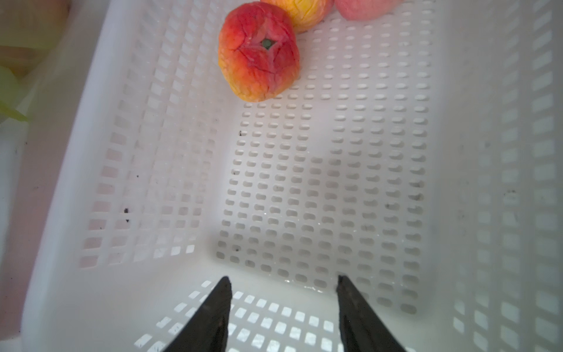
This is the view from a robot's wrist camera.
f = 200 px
Horizontal alignment with the peach located at <259, 52> requires moving which way, left or right?
1) left 2) right
1) left
How much should the hand move in the plane normal to the approach direction to point right at the white basket located at <384, 176>?
1) 8.1 cm to the left / 1.5 cm up 2) 8.1 cm to the right / 1.5 cm up
2) 8.1 cm to the right / 1.5 cm up
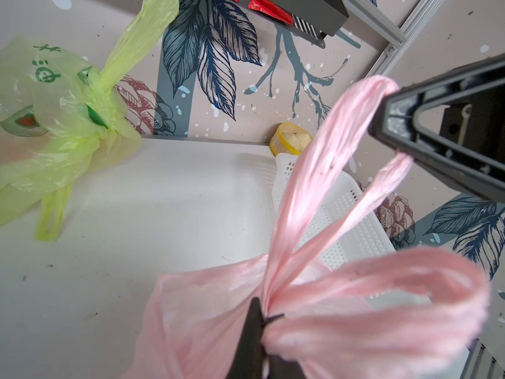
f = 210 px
Horizontal alignment with the bag located at <44, 127> requires moving which way, left or right?
1) left 2) right
1) left
